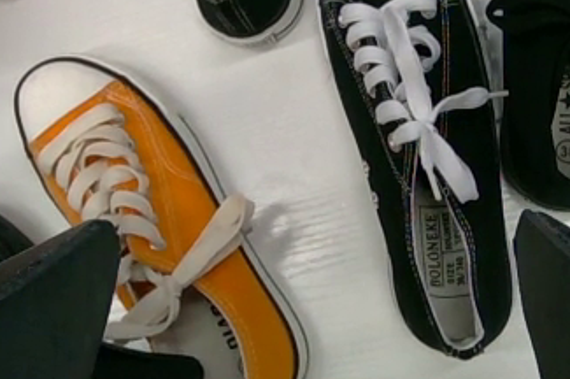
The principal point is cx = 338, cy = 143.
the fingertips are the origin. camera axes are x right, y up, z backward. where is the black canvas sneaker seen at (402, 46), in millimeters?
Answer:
35, 65, -176
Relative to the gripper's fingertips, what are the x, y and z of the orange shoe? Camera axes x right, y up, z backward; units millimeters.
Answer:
-116, 13, -227
